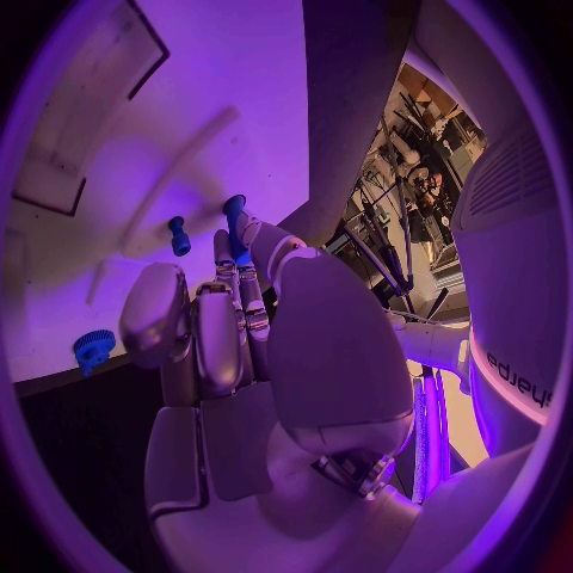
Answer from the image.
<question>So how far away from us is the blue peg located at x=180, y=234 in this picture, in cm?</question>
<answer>Around 10 cm.</answer>
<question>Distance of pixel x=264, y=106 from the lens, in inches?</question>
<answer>It's roughly 3 in from the lens.</answer>
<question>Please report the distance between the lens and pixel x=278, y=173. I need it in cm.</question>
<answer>Its depth is about 14 cm.</answer>
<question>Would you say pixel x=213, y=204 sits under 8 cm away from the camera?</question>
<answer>no</answer>
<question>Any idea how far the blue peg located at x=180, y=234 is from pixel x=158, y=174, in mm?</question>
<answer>It comes to 37 mm.</answer>
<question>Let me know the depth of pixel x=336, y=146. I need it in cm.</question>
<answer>It's 15 cm away.</answer>
